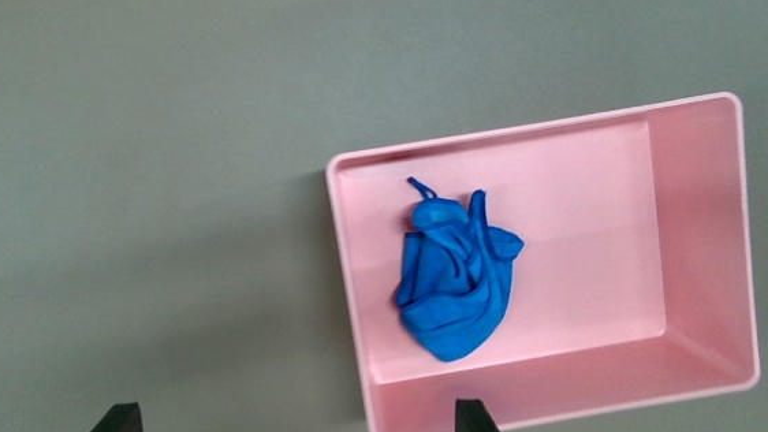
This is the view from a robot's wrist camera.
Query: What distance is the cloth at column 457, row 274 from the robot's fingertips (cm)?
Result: About 32.8 cm.
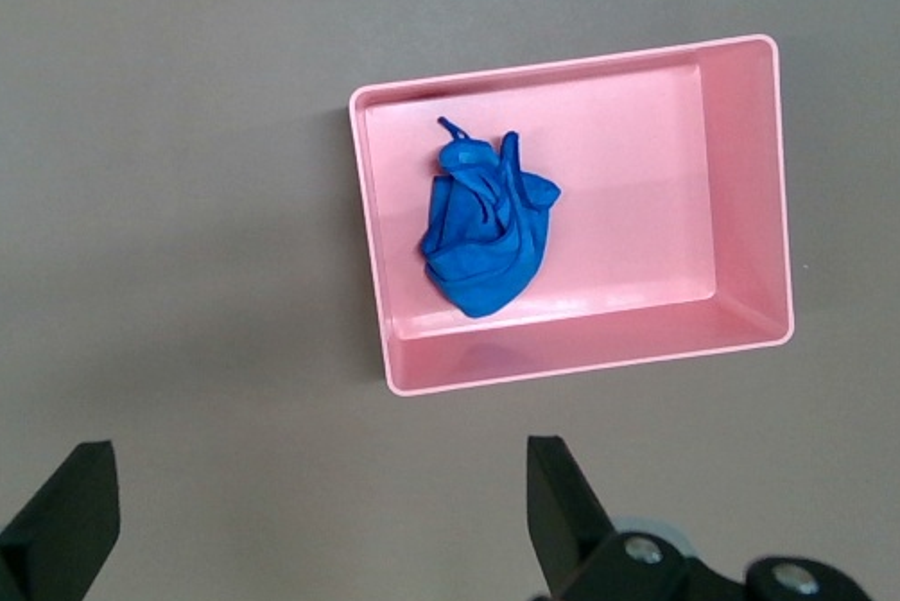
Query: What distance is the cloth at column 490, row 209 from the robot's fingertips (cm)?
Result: About 43.0 cm.
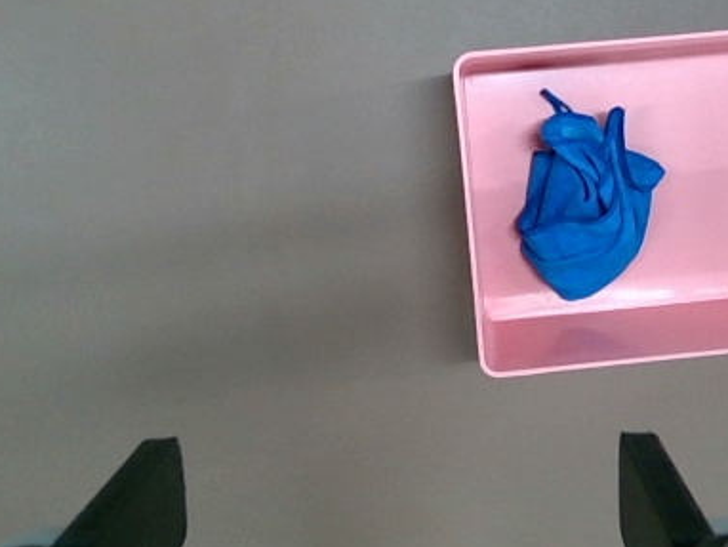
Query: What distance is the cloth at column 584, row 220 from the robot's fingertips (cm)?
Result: About 44.8 cm.
